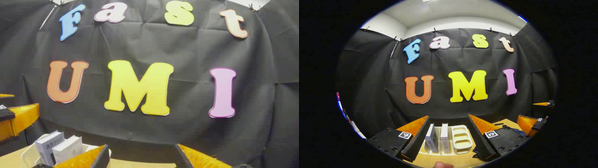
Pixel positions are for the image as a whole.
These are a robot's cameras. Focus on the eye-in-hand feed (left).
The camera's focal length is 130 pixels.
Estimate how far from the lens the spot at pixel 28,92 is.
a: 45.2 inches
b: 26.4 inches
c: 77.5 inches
b
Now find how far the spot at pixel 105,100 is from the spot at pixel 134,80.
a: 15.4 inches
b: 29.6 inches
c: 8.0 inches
c
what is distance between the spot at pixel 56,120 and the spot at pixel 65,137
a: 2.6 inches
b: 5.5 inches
b
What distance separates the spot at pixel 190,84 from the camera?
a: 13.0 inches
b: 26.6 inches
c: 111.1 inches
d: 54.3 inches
b
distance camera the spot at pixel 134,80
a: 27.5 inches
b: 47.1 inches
a
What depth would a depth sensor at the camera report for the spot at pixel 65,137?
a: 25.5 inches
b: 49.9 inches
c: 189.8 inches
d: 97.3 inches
a
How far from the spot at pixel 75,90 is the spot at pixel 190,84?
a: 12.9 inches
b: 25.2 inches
b
